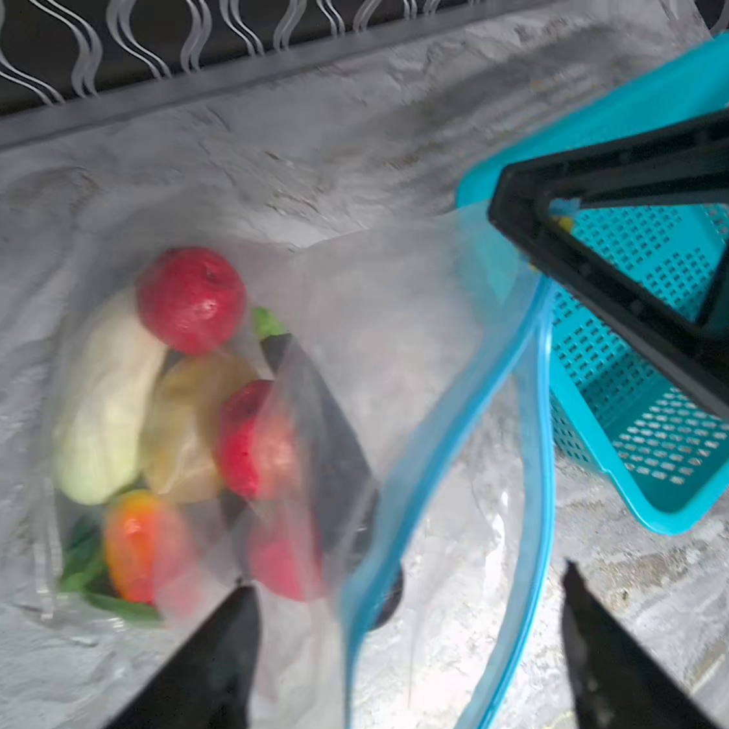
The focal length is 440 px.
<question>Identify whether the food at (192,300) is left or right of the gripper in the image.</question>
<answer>My answer: left.</answer>
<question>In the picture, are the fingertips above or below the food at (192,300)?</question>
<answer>In the picture, the fingertips are below the food at (192,300).</answer>
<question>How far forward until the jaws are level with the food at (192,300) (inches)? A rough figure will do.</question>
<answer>It's 7 inches.</answer>
